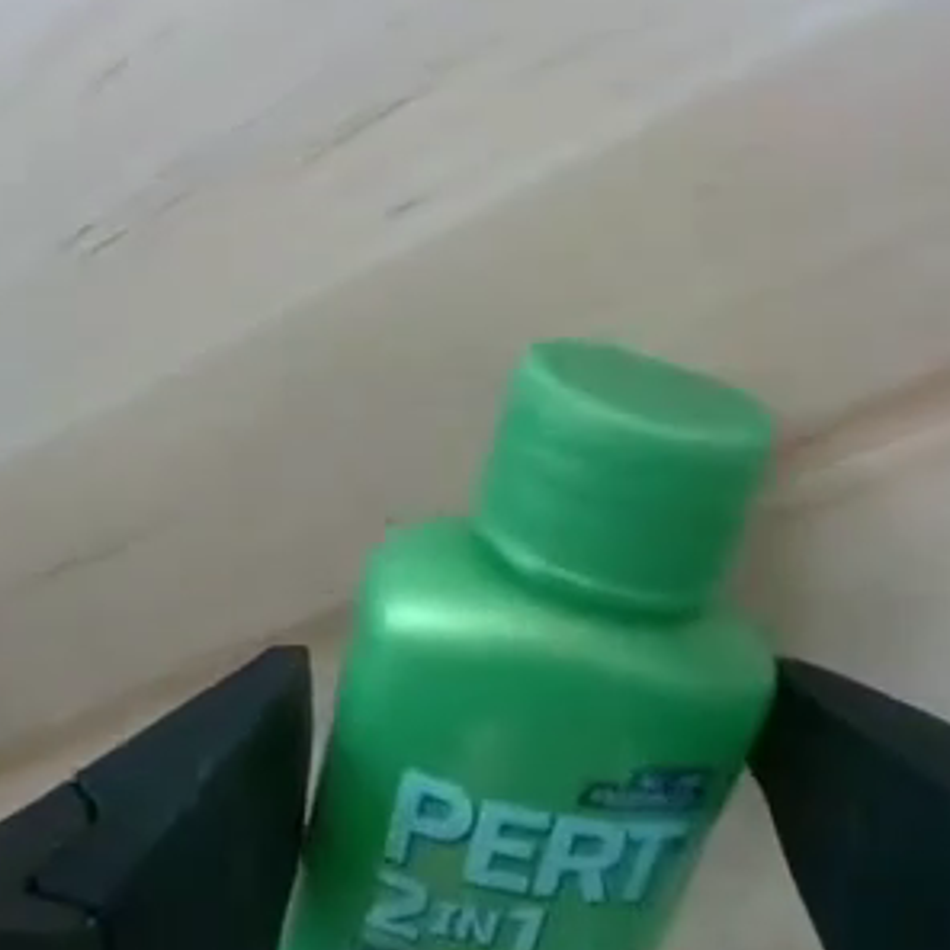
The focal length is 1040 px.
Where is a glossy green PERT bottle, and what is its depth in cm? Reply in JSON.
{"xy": [534, 762], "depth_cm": 8.1}
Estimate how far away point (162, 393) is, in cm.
10.2
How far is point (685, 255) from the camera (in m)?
0.091
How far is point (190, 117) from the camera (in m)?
0.092
